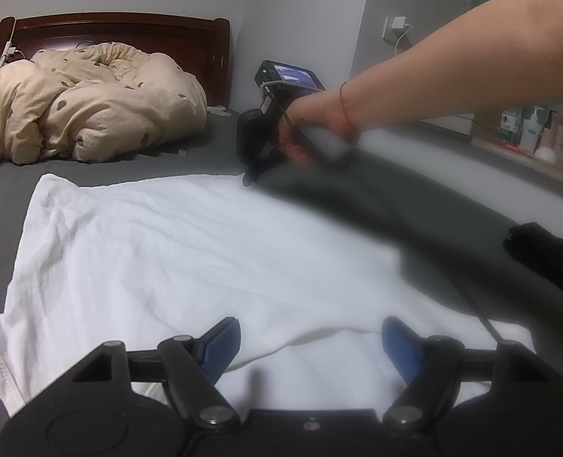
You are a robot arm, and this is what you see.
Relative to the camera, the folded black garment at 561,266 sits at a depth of 13 inches.
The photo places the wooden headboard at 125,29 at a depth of 55 inches.
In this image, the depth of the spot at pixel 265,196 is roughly 18 inches.
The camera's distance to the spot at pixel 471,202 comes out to 25 inches.
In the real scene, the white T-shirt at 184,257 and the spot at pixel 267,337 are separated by 5 inches, point to point.
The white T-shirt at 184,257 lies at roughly 11 inches from the camera.
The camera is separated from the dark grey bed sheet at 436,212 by 21 inches.
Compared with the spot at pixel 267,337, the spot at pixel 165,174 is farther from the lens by 12 inches.
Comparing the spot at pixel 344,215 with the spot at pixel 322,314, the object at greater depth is the spot at pixel 344,215.
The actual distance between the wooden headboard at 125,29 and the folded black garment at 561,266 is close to 81 inches.
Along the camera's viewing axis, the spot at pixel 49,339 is 6 inches out.
